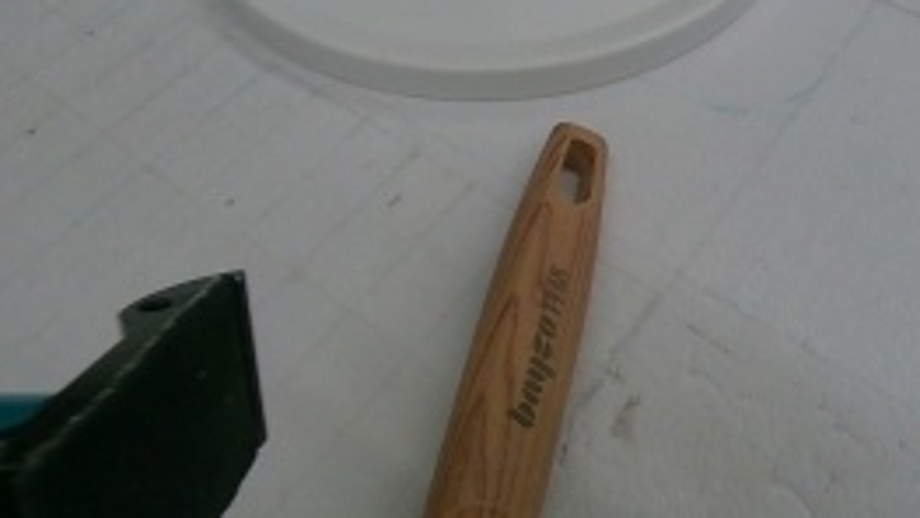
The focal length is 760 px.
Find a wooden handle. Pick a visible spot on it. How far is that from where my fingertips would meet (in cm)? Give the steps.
Where the fingertips would meet: at (586, 327), depth: about 11.2 cm
Wooden handle: at (487, 488), depth: about 14.0 cm
Ahead = object depth - fingertip depth = 14.0 - 11.2 = 2.8 cm
Right of the fingertips: about -1.6 cm
Down from the fingertips: about 3.2 cm
Distance = sqrt(ahead^2 + right^2 + down^2) = sqrt(2.8^2 + (-1.6)^2 + 3.2^2) = 4.5 cm
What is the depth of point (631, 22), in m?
0.222
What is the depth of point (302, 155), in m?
0.210
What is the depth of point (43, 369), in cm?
17.5
